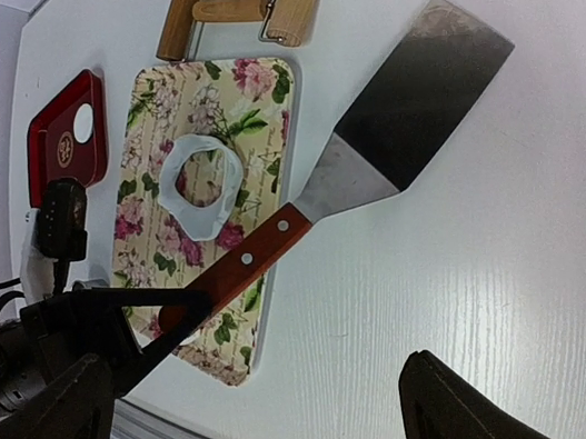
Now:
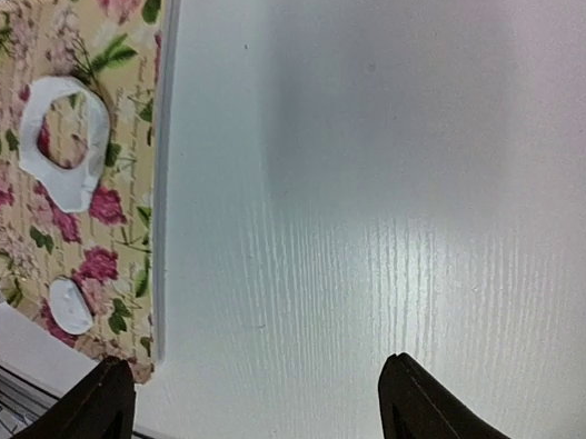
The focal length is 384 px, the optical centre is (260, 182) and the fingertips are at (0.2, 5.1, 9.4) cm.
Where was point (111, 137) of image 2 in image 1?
[242, 185]
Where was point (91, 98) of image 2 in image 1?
[230, 154]
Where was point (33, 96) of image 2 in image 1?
[176, 148]
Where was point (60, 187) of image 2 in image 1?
[193, 220]
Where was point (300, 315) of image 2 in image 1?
[376, 324]
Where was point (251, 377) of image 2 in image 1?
[331, 380]
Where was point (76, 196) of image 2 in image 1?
[207, 227]
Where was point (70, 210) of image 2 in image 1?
[199, 239]
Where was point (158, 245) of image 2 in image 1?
[271, 269]
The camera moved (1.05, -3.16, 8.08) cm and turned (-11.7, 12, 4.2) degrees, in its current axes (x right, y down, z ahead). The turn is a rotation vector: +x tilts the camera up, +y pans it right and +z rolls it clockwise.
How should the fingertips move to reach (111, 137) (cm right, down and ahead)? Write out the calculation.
Match in image 1: (242, 185)
Lens distortion: too large to triangulate
Depth by eye ≈ 23.6 cm
Right of the camera ≈ -9.6 cm
Down from the camera ≈ -3.0 cm
From the fingertips = (right, down, depth) - fingertips = (-9.6, -3.0, 23.6) - (0.2, 5.1, 9.4) = (-9.8, -8.1, 14.2) cm
Would closing now pinch that exact spot? no
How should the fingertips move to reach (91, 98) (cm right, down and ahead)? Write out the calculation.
Match in image 1: (230, 154)
Lens distortion: too large to triangulate
Depth by eye ≈ 22.6 cm
Right of the camera ≈ -10.8 cm
Down from the camera ≈ -5.4 cm
From the fingertips = (right, down, depth) - fingertips = (-10.8, -5.4, 22.6) - (0.2, 5.1, 9.4) = (-11.0, -10.5, 13.2) cm
Would closing now pinch that exact spot? no
